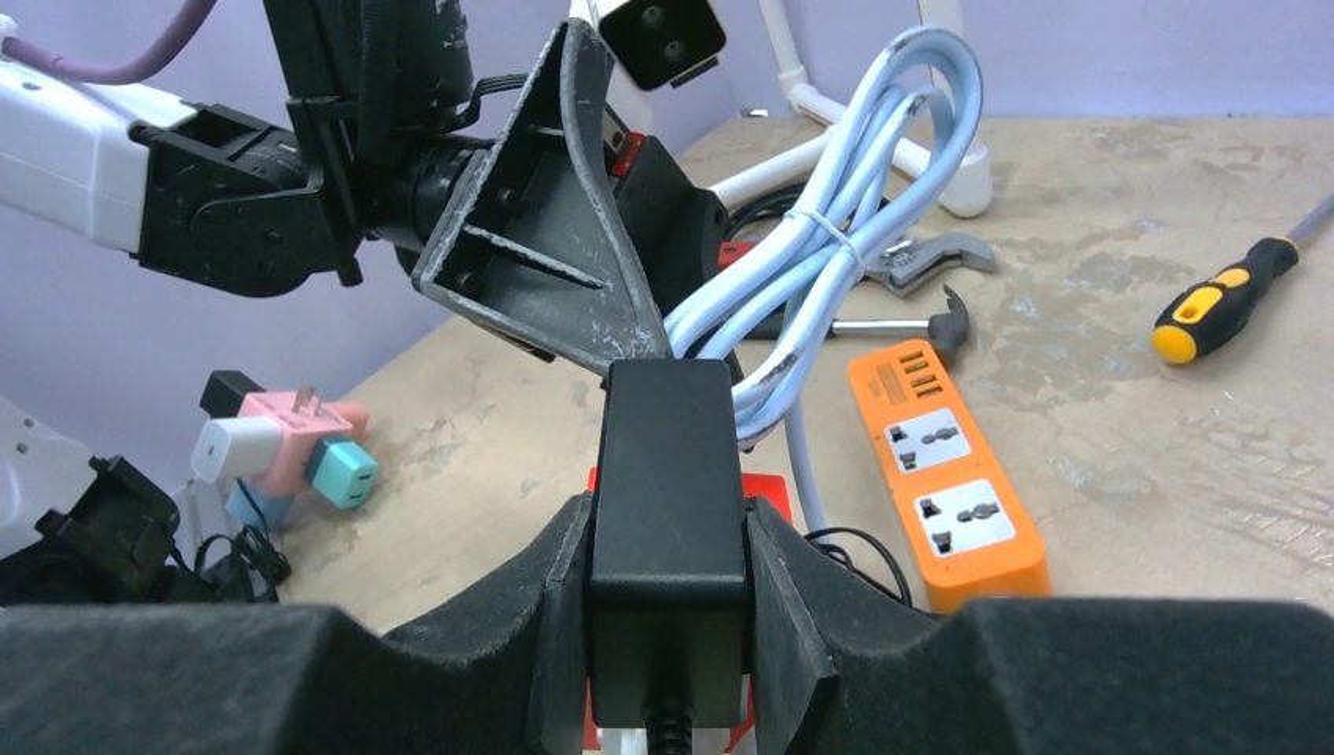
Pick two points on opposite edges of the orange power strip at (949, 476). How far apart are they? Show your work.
Physical size ≈ 4.6 cm
Endpoints: (894, 497), (996, 460)
Size in pixels = √((996 − 894)² + (497 − 460)²) = 109 px
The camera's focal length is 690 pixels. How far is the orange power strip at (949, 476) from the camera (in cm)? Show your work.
Depth = focal length × physical size ÷ size in pixels = 690 × 4.6 ÷ 109 = 29.1 cm
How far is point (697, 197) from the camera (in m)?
0.304
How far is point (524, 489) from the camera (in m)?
0.472
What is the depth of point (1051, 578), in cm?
28.8
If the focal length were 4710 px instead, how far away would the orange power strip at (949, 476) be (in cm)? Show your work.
Depth = focal length × physical size ÷ size in pixels = 4710 × 4.6 ÷ 109 = 198.8 cm
